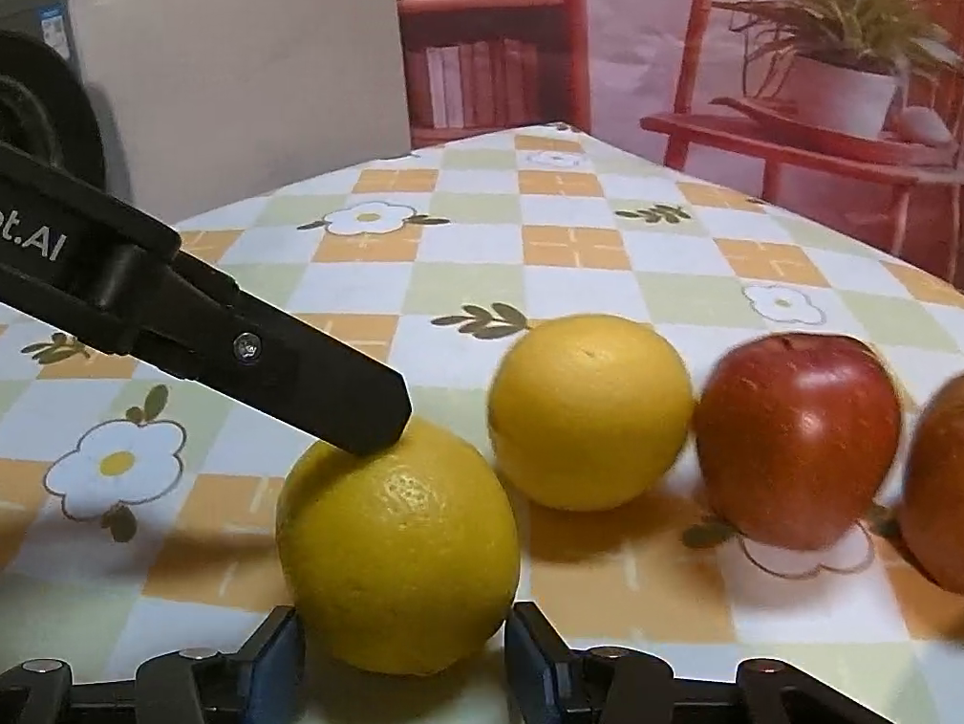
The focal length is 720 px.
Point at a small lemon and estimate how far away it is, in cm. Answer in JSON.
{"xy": [397, 546], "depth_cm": 13.2}
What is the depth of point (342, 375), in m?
0.129
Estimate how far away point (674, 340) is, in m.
0.281
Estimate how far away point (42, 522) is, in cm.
22.1
